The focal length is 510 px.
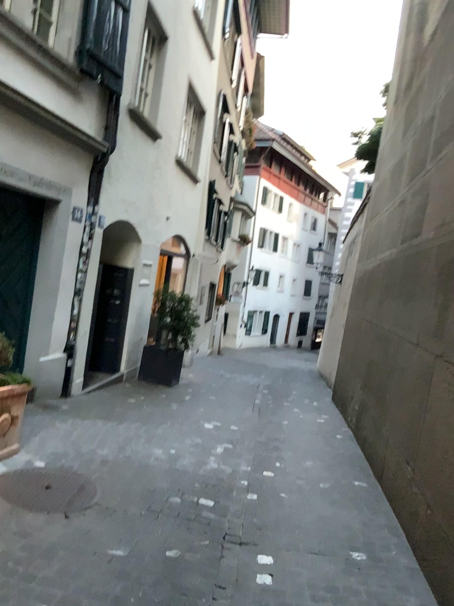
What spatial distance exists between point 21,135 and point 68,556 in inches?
143

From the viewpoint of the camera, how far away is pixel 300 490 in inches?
165

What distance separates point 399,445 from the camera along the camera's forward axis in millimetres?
4074

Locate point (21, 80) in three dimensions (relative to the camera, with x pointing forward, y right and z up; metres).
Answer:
(4.33, -1.75, 1.84)

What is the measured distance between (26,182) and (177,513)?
3254mm

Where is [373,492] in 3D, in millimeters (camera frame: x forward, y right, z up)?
(4336, 1260, -1673)

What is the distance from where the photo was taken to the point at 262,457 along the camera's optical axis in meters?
4.97

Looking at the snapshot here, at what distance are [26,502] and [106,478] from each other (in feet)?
2.36

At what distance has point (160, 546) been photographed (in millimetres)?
2893

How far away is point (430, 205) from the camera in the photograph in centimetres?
457

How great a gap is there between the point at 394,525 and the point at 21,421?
3356 mm

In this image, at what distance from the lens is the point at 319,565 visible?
9.70 feet

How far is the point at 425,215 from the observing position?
469cm

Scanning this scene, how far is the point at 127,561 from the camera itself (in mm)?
2674

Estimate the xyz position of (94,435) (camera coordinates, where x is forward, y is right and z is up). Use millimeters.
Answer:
(4715, -1223, -1292)

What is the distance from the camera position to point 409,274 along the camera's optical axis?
4.91 metres
